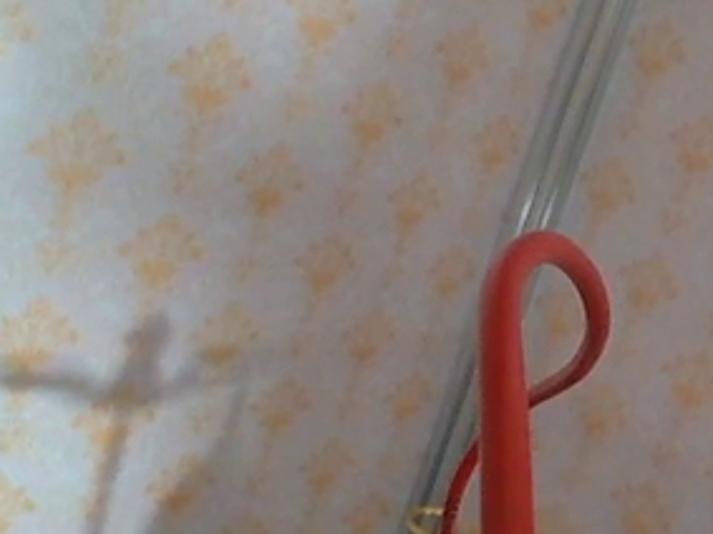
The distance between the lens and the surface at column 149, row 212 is 66 cm.
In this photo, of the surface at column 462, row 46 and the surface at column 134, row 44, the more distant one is the surface at column 462, row 46.
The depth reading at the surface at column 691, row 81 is 79 cm.
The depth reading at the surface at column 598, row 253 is 85 cm.
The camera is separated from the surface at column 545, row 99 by 86 cm.
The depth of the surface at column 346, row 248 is 79 cm.
